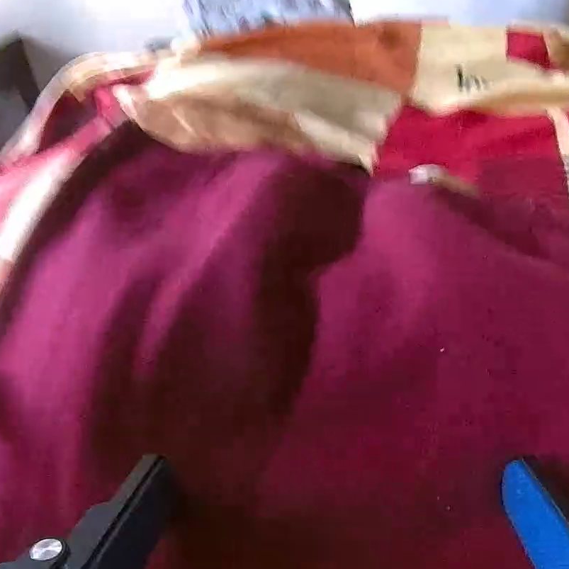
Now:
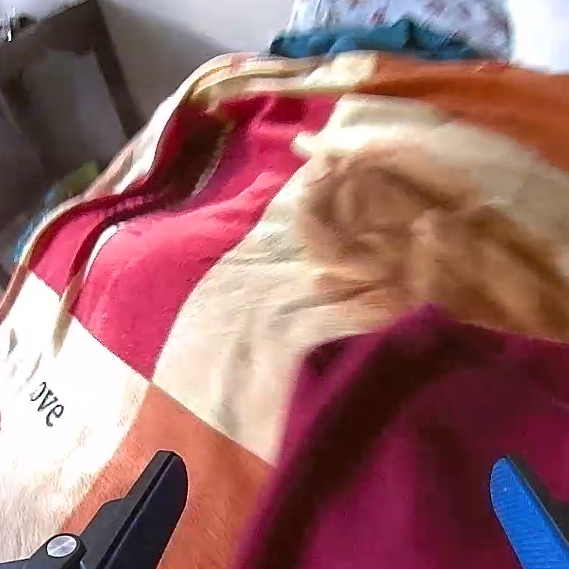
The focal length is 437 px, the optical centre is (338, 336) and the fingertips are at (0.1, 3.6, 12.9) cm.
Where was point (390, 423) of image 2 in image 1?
[94, 190]
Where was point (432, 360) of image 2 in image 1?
[128, 149]
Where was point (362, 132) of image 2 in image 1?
[173, 80]
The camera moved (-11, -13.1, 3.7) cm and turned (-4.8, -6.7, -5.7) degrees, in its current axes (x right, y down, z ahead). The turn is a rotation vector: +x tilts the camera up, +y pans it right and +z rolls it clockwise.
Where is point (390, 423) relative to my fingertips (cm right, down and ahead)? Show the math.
Match in image 1: (94, 190)
Lens distortion: too large to triangulate
Depth ≈ 15.4 cm
Right of the camera = (x − centre x) × depth ÷ focal length = (390 − 338) × 15.4 ÷ 437 = 1.8 cm
Down from the camera = (y − centre y) × depth ÷ focal length = (423 − 336) × 15.4 ÷ 437 = 3.1 cm
From the fingertips = (right, down, depth) − fingertips = (1.8, 3.1, 15.4) − (0.1, 3.6, 12.9) = (1.7, -0.5, 2.5) cm
Between the fingers? no
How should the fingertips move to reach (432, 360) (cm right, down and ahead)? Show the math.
Match in image 1: (128, 149)
Lens distortion: too large to triangulate
Depth ≈ 15.9 cm
Right of the camera = (x − centre x) × depth ÷ focal length = (432 − 338) × 15.9 ÷ 437 = 3.4 cm
Down from the camera = (y − centre y) × depth ÷ focal length = (360 − 336) × 15.9 ÷ 437 = 0.9 cm
From the fingertips = (right, down, depth) − fingertips = (3.4, 0.9, 15.9) − (0.1, 3.6, 12.9) = (3.3, -2.7, 3.0) cm
Between the fingers? no
